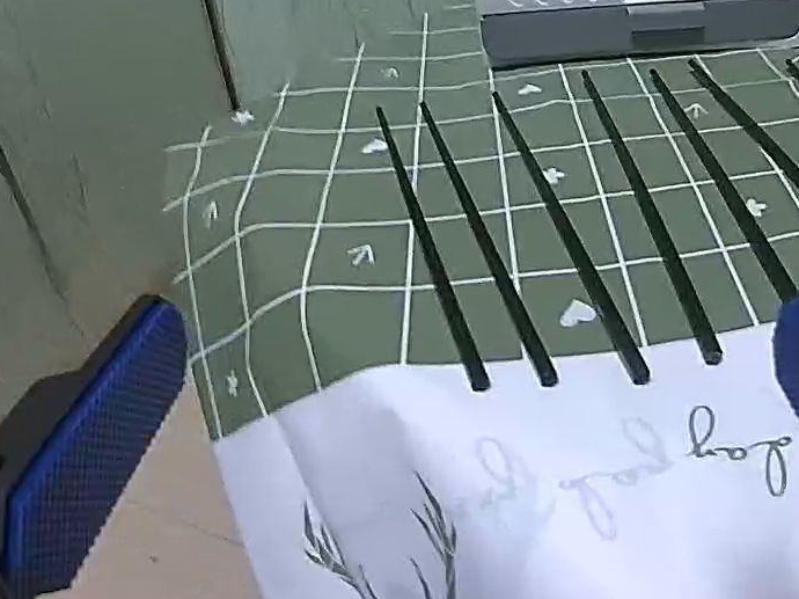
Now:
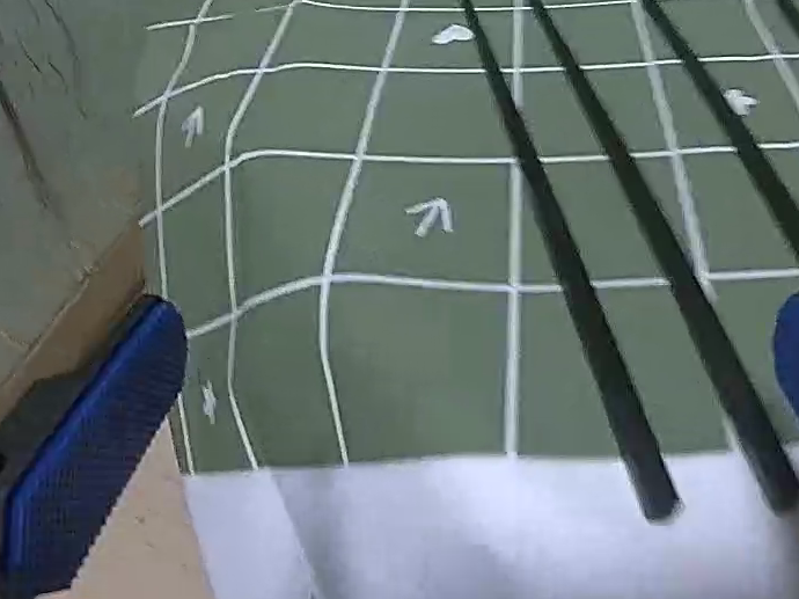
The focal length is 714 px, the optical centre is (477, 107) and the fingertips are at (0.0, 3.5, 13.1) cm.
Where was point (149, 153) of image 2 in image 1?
[178, 234]
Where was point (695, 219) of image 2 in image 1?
[514, 246]
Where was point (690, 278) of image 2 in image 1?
[506, 277]
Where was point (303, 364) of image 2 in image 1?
[293, 342]
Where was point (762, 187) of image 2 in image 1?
[558, 225]
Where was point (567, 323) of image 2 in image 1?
[437, 303]
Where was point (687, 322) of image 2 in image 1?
[503, 298]
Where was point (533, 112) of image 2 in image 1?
[422, 193]
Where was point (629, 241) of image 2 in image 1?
[474, 260]
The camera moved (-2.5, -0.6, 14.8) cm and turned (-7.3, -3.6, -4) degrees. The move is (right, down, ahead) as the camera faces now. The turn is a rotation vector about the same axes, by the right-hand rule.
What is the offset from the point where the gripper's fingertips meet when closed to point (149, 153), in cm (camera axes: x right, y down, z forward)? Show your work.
Same point in image 1: (178, 234)
Lens distortion: too large to triangulate
Estimated depth ≈ 26.2 cm
Right of the camera ≈ -13.0 cm
Down from the camera ≈ 1.8 cm
From the fingertips = (right, down, depth) − fingertips = (-13.0, 1.8, 26.2) − (0.0, 3.5, 13.1) = (-13.0, -1.7, 13.1) cm
Between the fingers? no
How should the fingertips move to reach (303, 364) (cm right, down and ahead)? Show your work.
Same point in image 1: (293, 342)
Lens distortion: significant, but it mostly cancels in the depth
Corrected for the turn = (293, 342) rotated by (7.3, 3.6, 4) degrees = (333, 231)
Disparity in y = 231 − 364 = -133 px
Pixels from centre = 231 − 107 = 124 px
Depth = (focal length × move down − pixels from centre × move ahead) / disparity = (714 × (-0.6) − 124 × 14.8) / (-133) = (-428.4 − 1835.2) / (-133) = -2263.6 / (-133) = 17.0 cm
Right of the camera ≈ -4.5 cm
Down from the camera ≈ 6.6 cm
From the fingertips = (right, down, depth) − fingertips = (-4.5, 6.6, 17.0) − (0.0, 3.5, 13.1) = (-4.5, 3.1, 3.9) cm
Between the fingers? no
